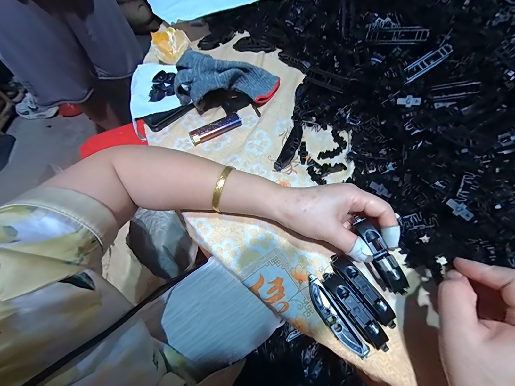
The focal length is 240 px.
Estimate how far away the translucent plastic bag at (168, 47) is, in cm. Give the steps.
Edges: (151, 43), (190, 43)
Actual size ~ 7.1 cm
Size in the image = 190 - 151 = 39 px
Depth = focal length * actual size / size in the image = 240 * 7.1 / 39 = 43.7 cm
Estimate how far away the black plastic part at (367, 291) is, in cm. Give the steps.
Edges: (333, 255), (395, 326)
Actual size ~ 9.5 cm
Size in the image = sqrt((395 - 333)**2 + (326 - 255)**2) = 94 px
Depth = focal length * actual size / size in the image = 240 * 9.5 / 94 = 24.3 cm
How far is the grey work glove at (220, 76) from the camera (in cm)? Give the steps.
Edges: (175, 66), (275, 91)
Actual size ~ 16.3 cm
Size in the image = sqrt((275 - 175)**2 + (91 - 66)**2) = 103 px
Depth = focal length * actual size / size in the image = 240 * 16.3 / 103 = 38.0 cm
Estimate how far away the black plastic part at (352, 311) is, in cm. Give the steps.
Edges: (326, 273), (386, 350)
Actual size ~ 9.6 cm
Size in the image = sqrt((386 - 326)**2 + (350 - 273)**2) = 98 px
Depth = focal length * actual size / size in the image = 240 * 9.6 / 98 = 23.5 cm
